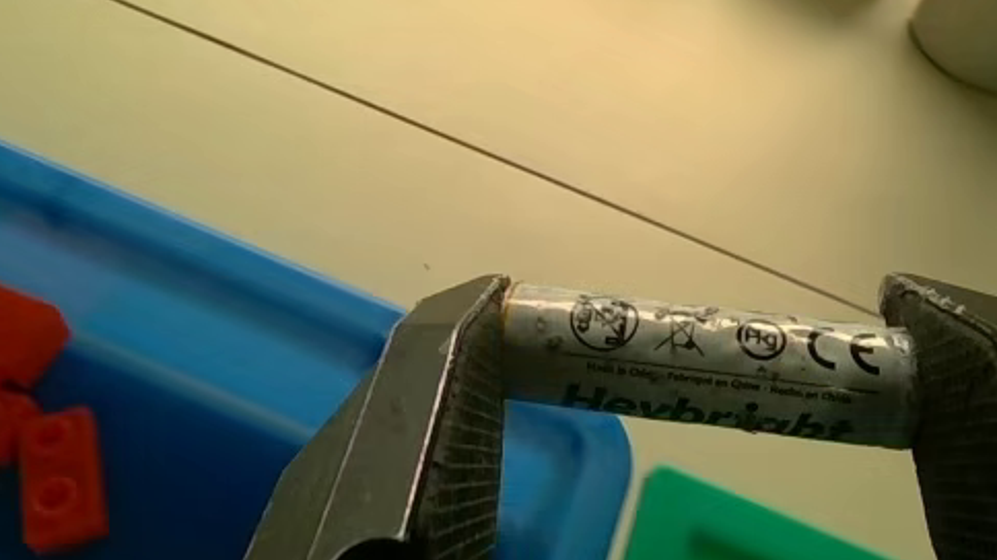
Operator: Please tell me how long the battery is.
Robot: I'd guess 0.045 metres.
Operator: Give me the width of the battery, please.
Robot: That'd be about 0.013 metres.
